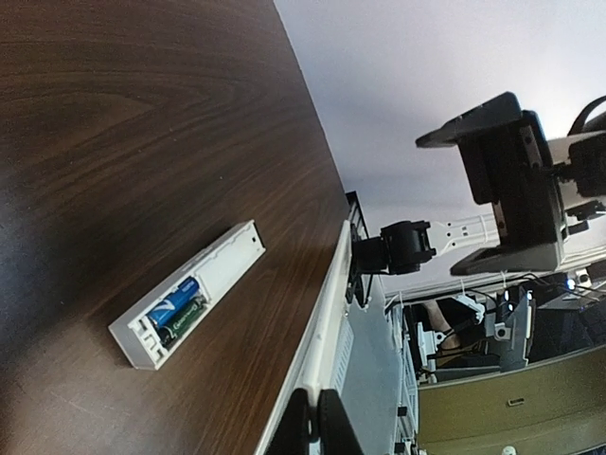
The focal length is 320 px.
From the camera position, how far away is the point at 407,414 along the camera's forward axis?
735mm

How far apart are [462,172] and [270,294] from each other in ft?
1.865

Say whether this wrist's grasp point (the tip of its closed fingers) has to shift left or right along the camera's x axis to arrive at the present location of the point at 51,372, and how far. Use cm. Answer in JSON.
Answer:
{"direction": "left", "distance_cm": 12.0}

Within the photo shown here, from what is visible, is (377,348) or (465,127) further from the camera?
(377,348)

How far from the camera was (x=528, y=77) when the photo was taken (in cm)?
53.1

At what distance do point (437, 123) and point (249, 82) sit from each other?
1.473 ft

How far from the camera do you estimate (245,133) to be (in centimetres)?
33.1

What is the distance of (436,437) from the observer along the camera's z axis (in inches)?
86.25

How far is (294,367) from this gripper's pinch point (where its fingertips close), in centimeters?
23.9

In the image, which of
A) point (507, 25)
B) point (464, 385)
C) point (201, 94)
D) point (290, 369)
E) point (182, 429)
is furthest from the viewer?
point (464, 385)

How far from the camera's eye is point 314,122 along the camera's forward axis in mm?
597

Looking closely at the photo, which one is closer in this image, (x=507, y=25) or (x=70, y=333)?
(x=70, y=333)

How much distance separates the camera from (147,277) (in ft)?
0.574

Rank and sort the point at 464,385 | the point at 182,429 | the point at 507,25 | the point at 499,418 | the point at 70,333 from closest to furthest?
the point at 70,333 → the point at 182,429 → the point at 507,25 → the point at 499,418 → the point at 464,385

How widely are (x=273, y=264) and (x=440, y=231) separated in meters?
0.315

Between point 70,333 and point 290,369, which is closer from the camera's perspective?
point 70,333

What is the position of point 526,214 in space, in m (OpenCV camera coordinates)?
(0.148, -0.016, 0.184)

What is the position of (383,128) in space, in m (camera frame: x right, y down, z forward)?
(0.159, -0.241, 0.667)

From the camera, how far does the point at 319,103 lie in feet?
2.196

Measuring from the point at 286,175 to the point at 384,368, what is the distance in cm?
51.1

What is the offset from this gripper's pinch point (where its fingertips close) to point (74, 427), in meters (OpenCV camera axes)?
(-0.113, 0.037, 0.010)

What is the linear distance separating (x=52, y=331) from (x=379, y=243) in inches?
19.83

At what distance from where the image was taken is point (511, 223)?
21.0cm

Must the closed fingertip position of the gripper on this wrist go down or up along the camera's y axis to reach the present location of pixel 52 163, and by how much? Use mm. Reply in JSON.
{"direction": "up", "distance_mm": 91}

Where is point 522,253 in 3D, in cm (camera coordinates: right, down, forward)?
(13.2, 1.0, 17.0)

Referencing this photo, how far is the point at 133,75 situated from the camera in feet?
0.609

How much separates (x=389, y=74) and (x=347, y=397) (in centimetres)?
62.2
